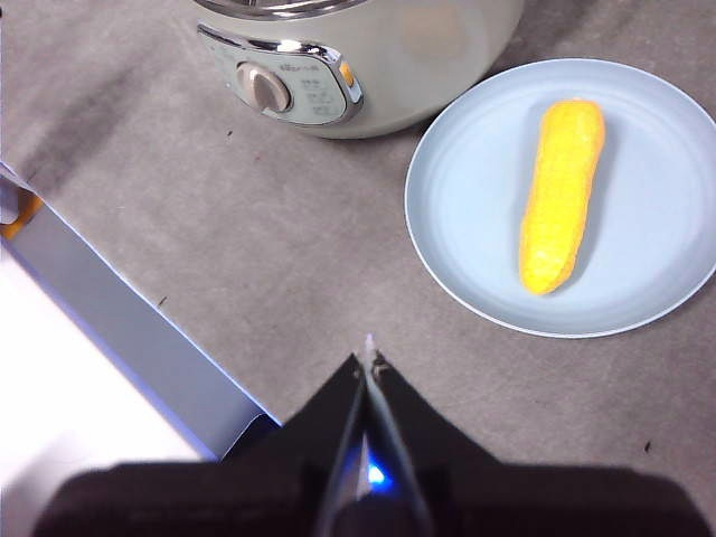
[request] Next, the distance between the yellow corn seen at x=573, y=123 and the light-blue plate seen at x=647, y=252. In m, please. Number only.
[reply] 0.093
